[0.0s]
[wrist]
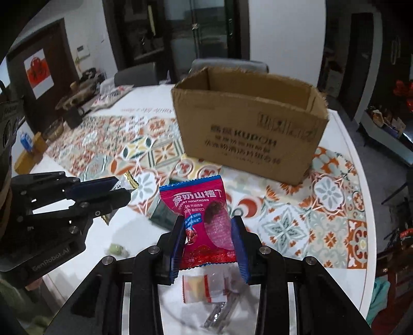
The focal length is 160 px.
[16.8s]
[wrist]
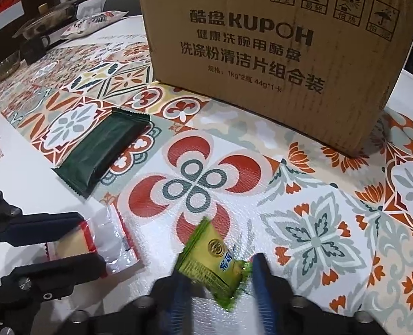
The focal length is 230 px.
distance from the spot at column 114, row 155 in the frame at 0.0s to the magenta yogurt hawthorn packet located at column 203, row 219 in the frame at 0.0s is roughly 14.3 inches
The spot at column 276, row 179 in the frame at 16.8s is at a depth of 6.2 inches.
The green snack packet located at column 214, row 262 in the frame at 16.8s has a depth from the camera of 4.0 inches.
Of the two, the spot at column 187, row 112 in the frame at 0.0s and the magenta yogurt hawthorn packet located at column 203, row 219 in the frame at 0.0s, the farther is the spot at column 187, row 112 in the frame at 0.0s.
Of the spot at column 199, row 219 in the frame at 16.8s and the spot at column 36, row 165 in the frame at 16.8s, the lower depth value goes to the spot at column 199, row 219 in the frame at 16.8s.
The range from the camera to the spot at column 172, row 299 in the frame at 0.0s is 6.7 inches.
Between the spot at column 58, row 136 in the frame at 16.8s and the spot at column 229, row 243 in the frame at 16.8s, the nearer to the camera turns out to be the spot at column 229, row 243 in the frame at 16.8s.
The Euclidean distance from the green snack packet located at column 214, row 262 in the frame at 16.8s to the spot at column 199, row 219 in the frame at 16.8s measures 1.6 inches.
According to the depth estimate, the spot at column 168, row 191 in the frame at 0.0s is 5.1 inches from the camera.
